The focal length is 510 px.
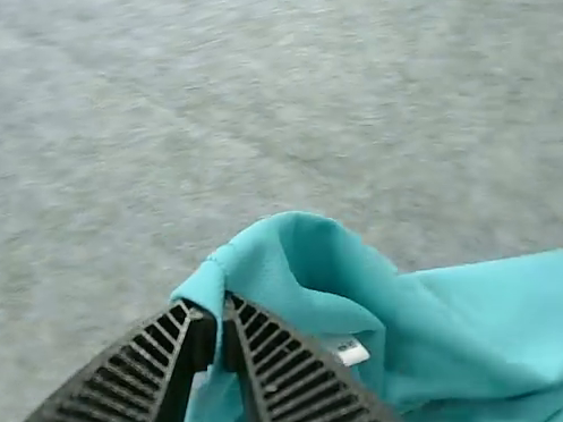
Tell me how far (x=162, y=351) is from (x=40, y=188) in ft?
0.699

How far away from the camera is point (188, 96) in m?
0.311

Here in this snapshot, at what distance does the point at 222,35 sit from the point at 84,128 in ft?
0.355

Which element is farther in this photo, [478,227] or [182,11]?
[182,11]

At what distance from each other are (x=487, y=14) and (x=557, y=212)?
143 millimetres

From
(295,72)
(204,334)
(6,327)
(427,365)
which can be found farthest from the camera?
(295,72)

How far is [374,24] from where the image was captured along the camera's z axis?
335mm

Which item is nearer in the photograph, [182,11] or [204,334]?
[204,334]

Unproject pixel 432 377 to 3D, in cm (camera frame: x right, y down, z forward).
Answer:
(5.3, 5.8, 18.6)

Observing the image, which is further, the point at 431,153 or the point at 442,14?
the point at 442,14

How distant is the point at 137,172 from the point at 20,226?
6.8cm

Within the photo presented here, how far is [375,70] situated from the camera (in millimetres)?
316

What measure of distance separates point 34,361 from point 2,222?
0.082 meters

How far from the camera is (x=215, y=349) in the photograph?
0.124m

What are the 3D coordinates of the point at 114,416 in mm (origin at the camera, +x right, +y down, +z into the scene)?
(-28, 34, 84)

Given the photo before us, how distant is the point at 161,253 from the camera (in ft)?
0.851

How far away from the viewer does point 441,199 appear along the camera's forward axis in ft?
0.889

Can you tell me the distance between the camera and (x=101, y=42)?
33.7 cm

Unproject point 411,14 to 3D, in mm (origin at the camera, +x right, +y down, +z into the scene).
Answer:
(83, -125, 339)

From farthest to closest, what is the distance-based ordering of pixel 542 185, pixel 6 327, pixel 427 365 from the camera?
pixel 542 185
pixel 6 327
pixel 427 365

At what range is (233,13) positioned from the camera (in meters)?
0.346

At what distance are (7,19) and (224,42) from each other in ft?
0.527

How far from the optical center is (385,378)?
18.9cm
